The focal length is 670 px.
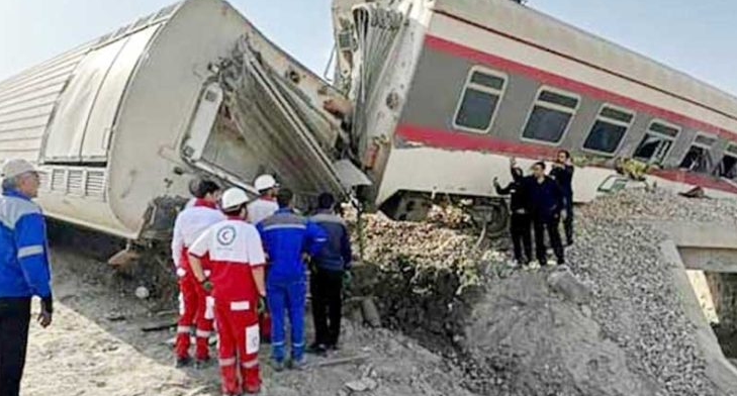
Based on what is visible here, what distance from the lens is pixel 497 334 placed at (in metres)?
7.31

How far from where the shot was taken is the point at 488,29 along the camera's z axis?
798 cm

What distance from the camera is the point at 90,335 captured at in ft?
20.2

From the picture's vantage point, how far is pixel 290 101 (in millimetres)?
6735

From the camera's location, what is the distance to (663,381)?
7.25m

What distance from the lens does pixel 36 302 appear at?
715 centimetres

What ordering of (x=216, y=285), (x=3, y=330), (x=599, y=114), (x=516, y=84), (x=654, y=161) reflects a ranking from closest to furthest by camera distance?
(x=3, y=330) → (x=216, y=285) → (x=516, y=84) → (x=599, y=114) → (x=654, y=161)

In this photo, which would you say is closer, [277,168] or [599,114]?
[277,168]

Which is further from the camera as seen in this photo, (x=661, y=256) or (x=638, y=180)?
(x=638, y=180)

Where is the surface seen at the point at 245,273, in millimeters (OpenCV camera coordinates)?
(-863, 526, 4639)

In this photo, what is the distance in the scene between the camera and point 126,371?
17.3ft

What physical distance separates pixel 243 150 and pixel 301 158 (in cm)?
62

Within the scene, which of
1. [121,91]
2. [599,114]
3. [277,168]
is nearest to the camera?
[121,91]

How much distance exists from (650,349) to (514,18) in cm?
419

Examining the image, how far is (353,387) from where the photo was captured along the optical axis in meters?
5.35

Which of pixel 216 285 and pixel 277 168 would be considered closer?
pixel 216 285

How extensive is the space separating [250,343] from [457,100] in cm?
439

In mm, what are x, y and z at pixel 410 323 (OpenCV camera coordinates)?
(486, 1451, 7778)

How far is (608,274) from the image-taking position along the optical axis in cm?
873

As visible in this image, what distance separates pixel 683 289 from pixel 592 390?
296 cm

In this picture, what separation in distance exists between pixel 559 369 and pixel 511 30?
4045 mm

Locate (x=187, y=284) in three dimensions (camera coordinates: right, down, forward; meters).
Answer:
(-1.49, 0.71, 5.43)

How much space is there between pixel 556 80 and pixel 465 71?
73.4 inches
